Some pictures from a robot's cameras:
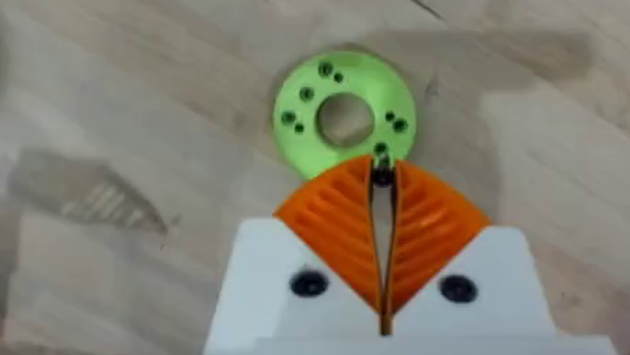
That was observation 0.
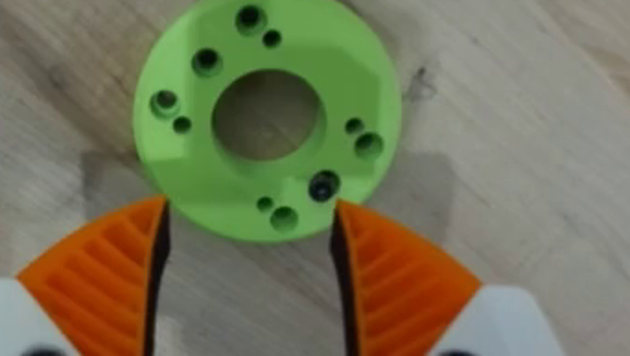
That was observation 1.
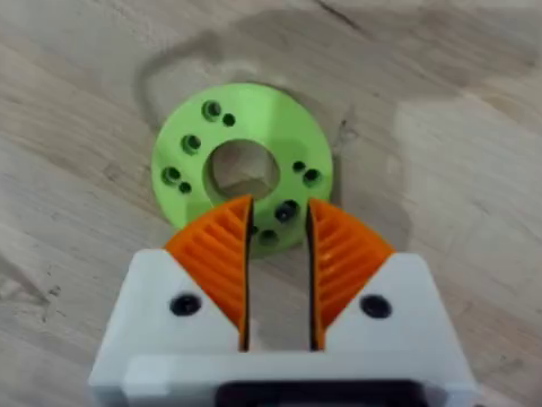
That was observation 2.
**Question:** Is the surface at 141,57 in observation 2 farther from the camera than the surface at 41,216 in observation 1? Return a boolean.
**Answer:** False

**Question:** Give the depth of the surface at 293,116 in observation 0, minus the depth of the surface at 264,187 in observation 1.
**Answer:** 95 millimetres.

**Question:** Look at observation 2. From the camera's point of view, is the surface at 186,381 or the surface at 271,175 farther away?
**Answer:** The surface at 271,175.

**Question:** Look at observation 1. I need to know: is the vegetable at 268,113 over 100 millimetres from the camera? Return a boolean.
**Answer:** True

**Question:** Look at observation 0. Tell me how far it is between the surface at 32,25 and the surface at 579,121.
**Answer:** 358 millimetres.

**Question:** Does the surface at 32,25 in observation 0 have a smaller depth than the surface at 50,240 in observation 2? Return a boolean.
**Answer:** False

